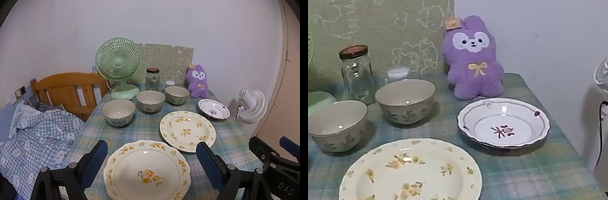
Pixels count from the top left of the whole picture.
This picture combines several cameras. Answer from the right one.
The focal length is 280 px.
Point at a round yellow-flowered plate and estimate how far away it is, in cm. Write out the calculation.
Position in the image: (411, 190)
Edges: (339, 197), (482, 183)
Apparent span = √((482 - 339)² + (197 - 183)²) = 144 px
Actual span ≈ 20.3 cm
Depth = focal length × actual span / apparent span = 280 × 20.3 / 144 = 39.5 cm
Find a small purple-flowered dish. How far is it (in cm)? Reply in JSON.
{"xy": [504, 126], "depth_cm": 54.6}
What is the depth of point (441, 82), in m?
0.747
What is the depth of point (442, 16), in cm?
68.8
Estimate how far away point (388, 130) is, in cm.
56.9
